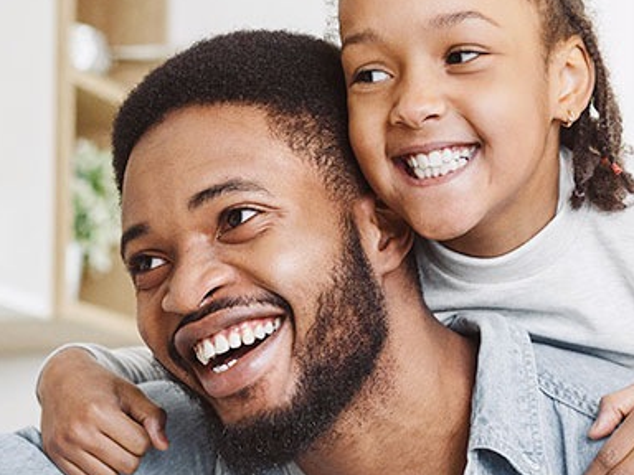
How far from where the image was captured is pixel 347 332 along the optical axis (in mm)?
1505

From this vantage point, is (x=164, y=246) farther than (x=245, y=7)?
No

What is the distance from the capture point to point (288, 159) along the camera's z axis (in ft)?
5.00

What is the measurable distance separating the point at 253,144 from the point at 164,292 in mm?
149

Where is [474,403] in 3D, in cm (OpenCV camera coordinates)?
(13, 14, 151)

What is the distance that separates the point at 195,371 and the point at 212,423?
9 centimetres

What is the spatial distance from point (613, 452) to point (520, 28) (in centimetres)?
36

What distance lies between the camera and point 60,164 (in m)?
3.02

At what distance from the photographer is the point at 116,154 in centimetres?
164

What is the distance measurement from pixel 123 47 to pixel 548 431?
2.20 meters

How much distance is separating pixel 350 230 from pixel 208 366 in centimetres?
18

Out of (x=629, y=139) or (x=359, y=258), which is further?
(x=629, y=139)

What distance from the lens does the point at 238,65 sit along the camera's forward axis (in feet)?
5.19

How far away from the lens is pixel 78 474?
1569mm

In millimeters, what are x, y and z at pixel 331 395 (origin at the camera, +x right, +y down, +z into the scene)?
(11, 128, 1478)

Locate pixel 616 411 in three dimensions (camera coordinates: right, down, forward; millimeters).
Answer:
(238, 139, 1469)

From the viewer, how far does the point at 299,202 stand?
1.51m

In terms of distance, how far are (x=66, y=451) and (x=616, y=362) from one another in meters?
0.49

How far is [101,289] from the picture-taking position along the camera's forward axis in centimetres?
337

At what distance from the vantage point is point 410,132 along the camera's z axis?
4.85 feet
